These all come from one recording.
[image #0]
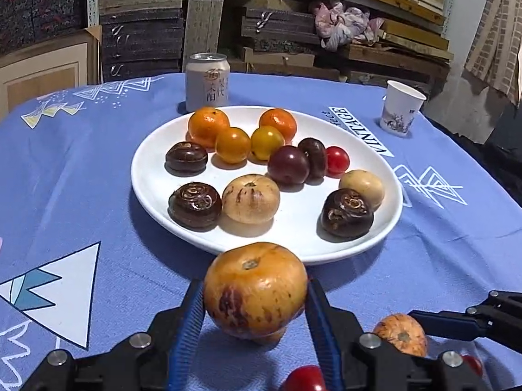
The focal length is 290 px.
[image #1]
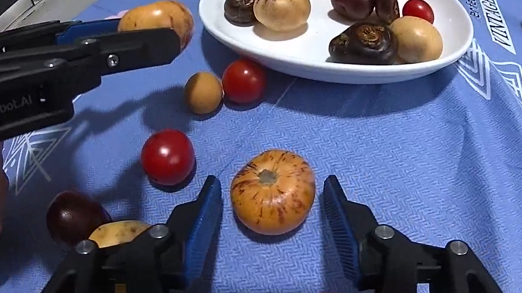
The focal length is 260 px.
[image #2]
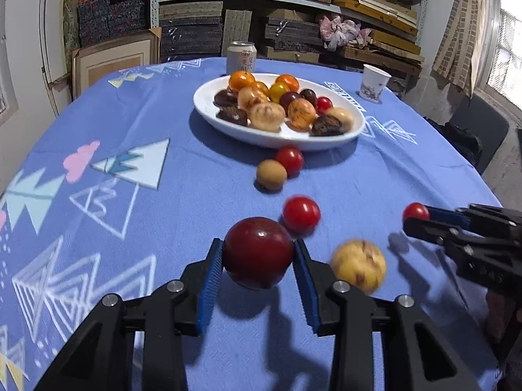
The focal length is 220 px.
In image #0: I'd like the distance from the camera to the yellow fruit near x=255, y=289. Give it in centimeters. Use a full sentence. The camera's distance to the yellow fruit near x=255, y=289 comes out to 10.2 centimetres.
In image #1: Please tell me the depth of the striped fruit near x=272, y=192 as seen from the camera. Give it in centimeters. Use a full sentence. The striped fruit near x=272, y=192 appears at a camera distance of 10.7 centimetres.
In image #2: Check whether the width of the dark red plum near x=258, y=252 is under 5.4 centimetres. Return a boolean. true
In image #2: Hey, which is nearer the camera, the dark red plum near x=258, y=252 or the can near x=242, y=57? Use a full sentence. Of the can near x=242, y=57 and the dark red plum near x=258, y=252, the one nearer the lens is the dark red plum.
